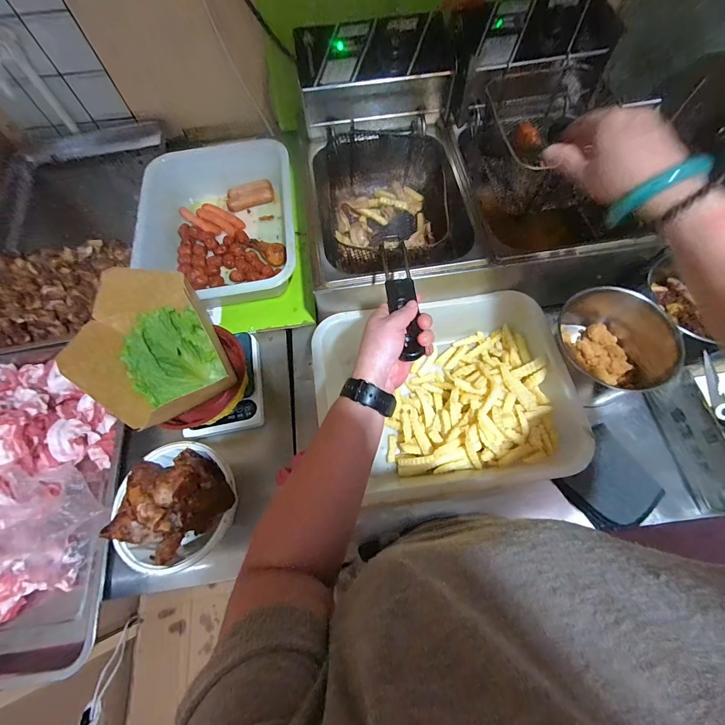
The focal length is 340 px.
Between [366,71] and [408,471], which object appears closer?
[408,471]

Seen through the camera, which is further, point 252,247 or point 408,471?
point 252,247

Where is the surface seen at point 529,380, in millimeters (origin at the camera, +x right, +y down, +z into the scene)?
(272, 30, 557)

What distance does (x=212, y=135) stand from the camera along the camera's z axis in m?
0.87

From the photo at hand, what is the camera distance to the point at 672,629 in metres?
0.17

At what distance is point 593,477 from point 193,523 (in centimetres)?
58.6

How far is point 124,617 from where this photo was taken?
3.288ft

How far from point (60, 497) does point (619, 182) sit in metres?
0.78

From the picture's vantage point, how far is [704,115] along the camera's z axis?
59.6 centimetres

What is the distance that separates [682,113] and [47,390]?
4.119 ft

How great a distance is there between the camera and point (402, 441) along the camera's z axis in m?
0.55

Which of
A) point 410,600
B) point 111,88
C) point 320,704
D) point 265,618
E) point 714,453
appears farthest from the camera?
point 111,88

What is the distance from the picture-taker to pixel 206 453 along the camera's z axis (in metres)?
0.50

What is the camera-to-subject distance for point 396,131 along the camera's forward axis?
619mm

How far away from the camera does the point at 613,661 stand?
0.16m

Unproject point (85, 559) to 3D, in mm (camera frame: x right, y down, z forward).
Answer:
(-401, 286, 495)

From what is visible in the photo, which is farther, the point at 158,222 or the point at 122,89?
the point at 122,89

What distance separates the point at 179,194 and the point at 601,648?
0.94 meters

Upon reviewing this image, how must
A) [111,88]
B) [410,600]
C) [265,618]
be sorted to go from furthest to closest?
[111,88] > [265,618] > [410,600]

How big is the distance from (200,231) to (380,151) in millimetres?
415

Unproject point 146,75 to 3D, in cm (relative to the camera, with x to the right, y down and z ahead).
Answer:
(-49.2, -65.3, 77.8)

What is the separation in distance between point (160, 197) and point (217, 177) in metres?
0.14

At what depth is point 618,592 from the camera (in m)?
0.19
